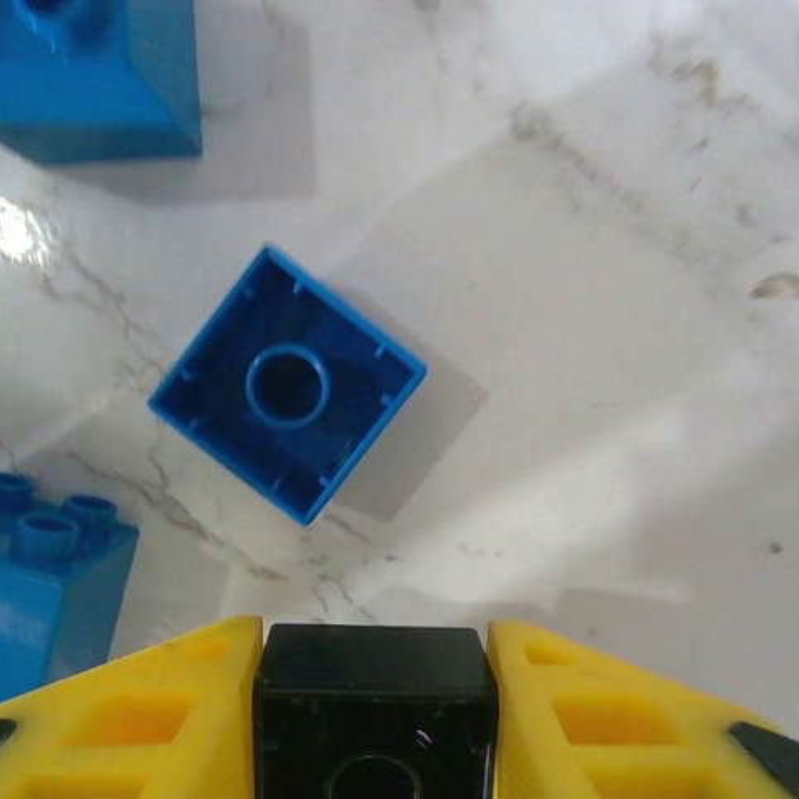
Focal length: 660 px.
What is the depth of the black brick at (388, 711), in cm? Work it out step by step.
Physical size ~ 2.8 cm
Edge pixels: (253, 711), (496, 711)
Size in pixels = 496 - 253 = 243 px
Distance = focal length * physical size / size in pixels = 660 * 2.8 / 243 = 7.6 cm
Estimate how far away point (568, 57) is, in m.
0.121
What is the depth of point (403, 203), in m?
0.122
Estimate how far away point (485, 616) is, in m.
0.128
